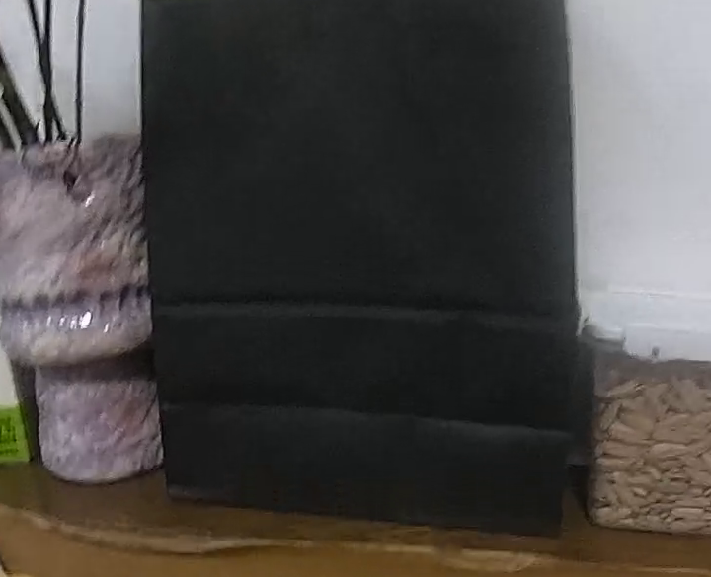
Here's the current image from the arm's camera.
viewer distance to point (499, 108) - 0.370 m.
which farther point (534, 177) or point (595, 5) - Point (595, 5).
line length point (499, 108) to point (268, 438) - 0.236 m.
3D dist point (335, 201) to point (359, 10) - 0.111 m.
